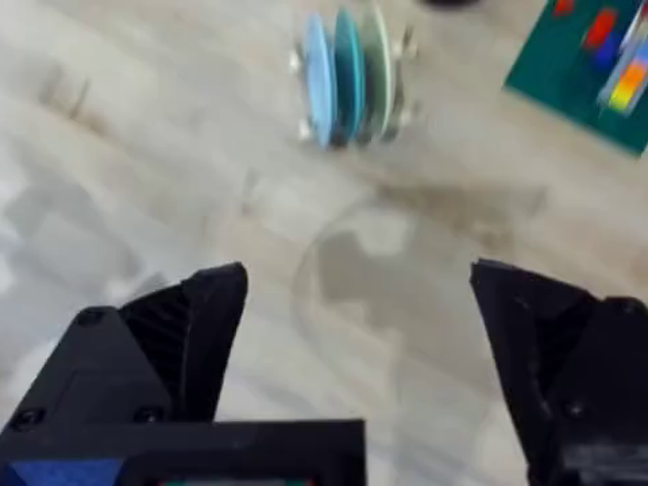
Query: Pixel <254, 317> is how far from the camera? Reply in plain English.
Result: 0.519 meters.
Query: Could you estimate how far pixel <438, 174> is from the camera? Reply in plain English.
Result: Roughly 0.499 meters.
Query: How far is pixel <438, 174> from pixel <350, 208>? Reply in plain English.
Result: roughly 0.096 meters
Query: Looking at this photo, what's the depth of pixel <459, 208>? Reply in plain English.
Result: About 0.500 meters from the camera.
Query: I want to know how far pixel <537, 78> is from the camera. Reply in plain English.
Result: 0.487 meters, roughly.
Query: Compute the depth of pixel <475, 305> in camera coordinates. Reply in plain English.
Result: Roughly 0.504 meters from the viewpoint.
Query: please estimate depth for pixel <350, 208>
Reply in plain English.
Result: Pixel <350, 208> sits about 0.506 meters away.
Query: Camera distance of pixel <596, 33>? Reply in plain English.
Result: I'd estimate 0.462 meters.
